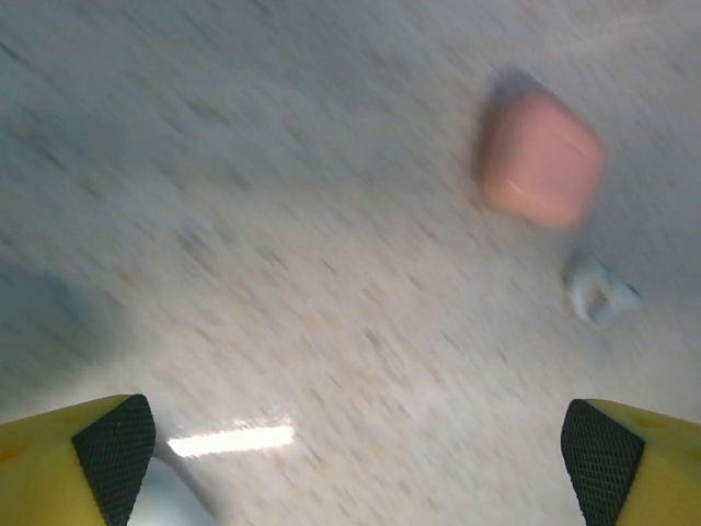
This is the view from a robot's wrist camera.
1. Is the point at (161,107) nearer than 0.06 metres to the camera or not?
no
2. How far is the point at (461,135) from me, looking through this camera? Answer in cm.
roughly 15.9 centimetres
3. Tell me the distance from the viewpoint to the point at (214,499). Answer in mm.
roughly 131 millimetres
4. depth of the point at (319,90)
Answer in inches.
roughly 4.9 inches
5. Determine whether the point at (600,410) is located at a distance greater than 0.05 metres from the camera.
yes
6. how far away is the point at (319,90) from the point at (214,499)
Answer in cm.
roughly 12.8 centimetres
